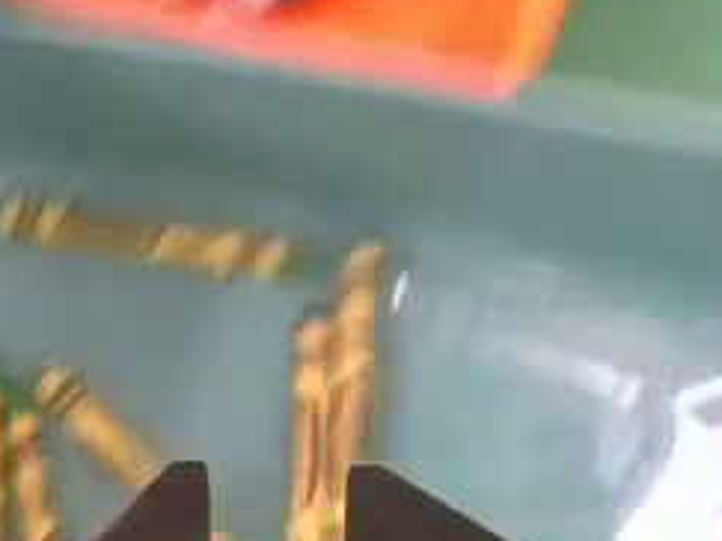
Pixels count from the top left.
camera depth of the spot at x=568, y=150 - 188 millimetres
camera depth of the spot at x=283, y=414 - 243 millimetres
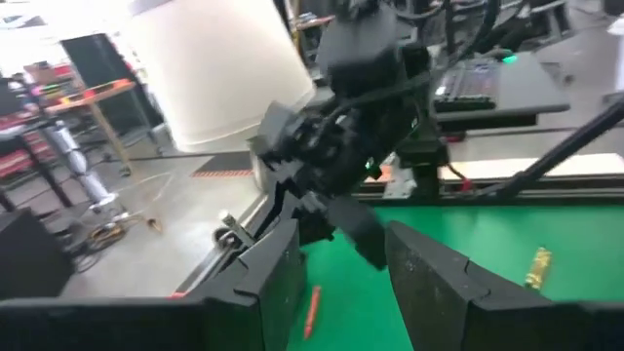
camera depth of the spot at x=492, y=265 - 472 millimetres
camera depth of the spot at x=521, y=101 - 806 millimetres
